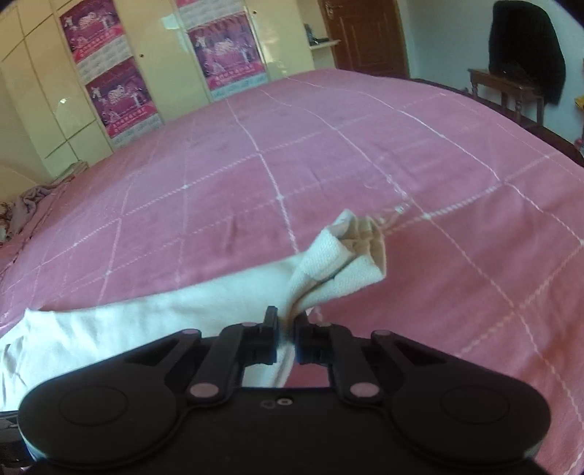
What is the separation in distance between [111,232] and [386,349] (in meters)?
0.536

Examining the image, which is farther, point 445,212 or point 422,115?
point 422,115

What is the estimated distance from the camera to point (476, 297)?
183mm

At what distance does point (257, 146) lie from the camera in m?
0.508

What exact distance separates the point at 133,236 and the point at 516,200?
0.582 meters

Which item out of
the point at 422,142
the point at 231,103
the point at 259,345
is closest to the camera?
the point at 259,345

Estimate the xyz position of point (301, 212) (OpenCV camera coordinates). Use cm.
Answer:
(1.9, -4.6, 34.3)

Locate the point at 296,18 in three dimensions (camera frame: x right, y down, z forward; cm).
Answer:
(6.9, -153.4, 133.4)

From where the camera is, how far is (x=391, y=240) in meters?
0.264

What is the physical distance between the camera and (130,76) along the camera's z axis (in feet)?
4.184

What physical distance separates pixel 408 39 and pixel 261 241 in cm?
292.0

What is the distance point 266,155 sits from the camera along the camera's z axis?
47.2cm

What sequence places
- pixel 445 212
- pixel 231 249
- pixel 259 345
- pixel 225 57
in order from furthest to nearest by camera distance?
pixel 225 57, pixel 231 249, pixel 445 212, pixel 259 345

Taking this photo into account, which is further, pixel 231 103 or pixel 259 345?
pixel 231 103

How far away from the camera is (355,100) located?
56.4 centimetres

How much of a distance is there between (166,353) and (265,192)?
0.342 metres

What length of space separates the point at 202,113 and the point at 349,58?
1795 mm

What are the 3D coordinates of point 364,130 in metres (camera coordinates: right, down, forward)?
(0.142, -0.216, 0.450)

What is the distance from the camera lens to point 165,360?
0.067 meters

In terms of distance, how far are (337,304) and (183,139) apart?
791mm

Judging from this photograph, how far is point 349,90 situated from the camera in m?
0.633

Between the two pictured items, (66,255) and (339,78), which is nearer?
(66,255)

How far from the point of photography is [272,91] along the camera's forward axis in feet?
3.056
